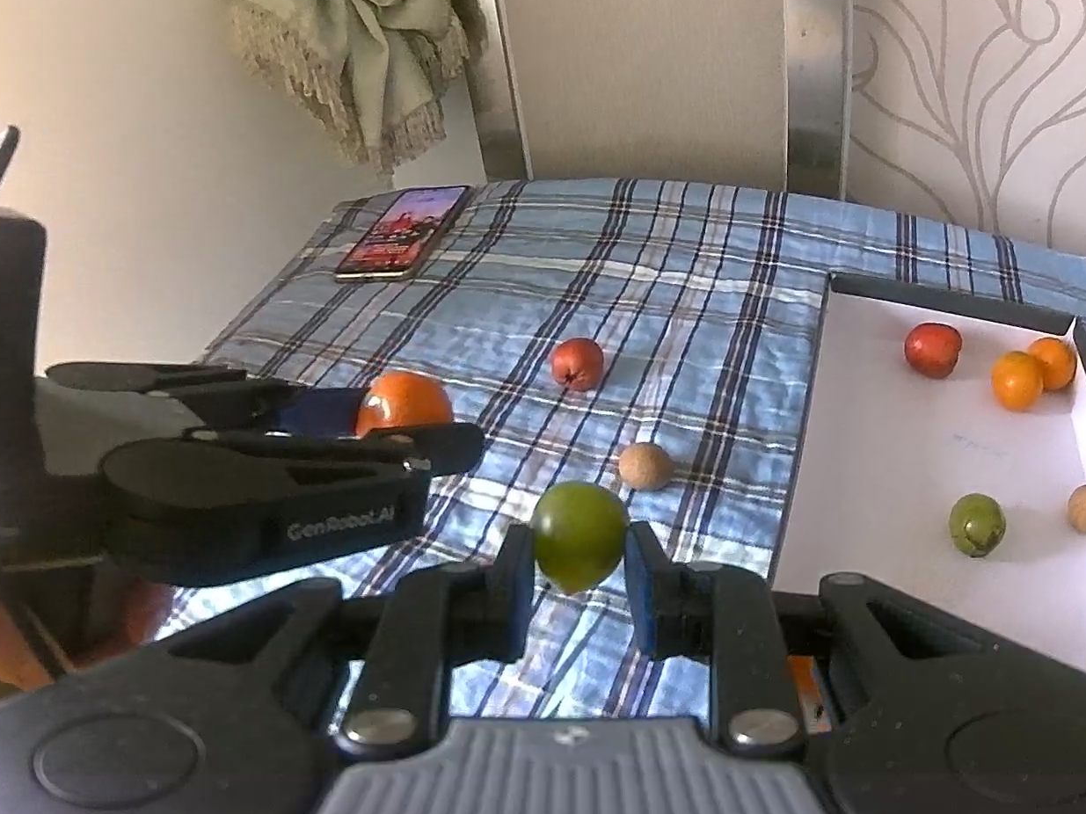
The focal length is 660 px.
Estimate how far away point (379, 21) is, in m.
0.551
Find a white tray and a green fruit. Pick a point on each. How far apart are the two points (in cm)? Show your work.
White tray: pixel (893, 444), depth ≈ 31.4 cm
Green fruit: pixel (580, 523), depth ≈ 14.3 cm
Difference in the image plane ≈ 16.6 cm
Depth difference = 31.4 - 14.3 = 17.1 cm
Total distance = √(difference in the image plane² + depth difference²) = √(16.6² + 17.1²) = 23.8 cm
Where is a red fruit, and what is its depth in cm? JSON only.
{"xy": [932, 345], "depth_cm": 33.5}
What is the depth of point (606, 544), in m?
0.143
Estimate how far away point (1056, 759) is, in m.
0.041
